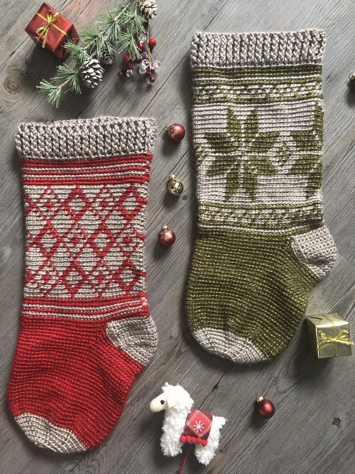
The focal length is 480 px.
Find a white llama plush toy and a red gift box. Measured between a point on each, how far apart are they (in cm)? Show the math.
White llama plush toy: at (186, 424), depth ≈ 64.3 cm
Red gift box: at (51, 31), depth ≈ 64.3 cm
Gap across the image ≈ 55.2 cm
Depth gap = 64.3 − 64.3 = 0.0 cm
Total distance = √(gap across the image² + depth gap²) = √(55.2² + 0.0²) = 55.2 cm
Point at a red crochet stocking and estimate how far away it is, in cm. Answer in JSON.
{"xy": [83, 279], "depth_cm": 66.5}
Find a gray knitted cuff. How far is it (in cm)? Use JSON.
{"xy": [86, 138], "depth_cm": 64.9}
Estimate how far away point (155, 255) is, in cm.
68.9
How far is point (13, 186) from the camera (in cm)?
68.4
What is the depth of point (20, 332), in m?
0.68
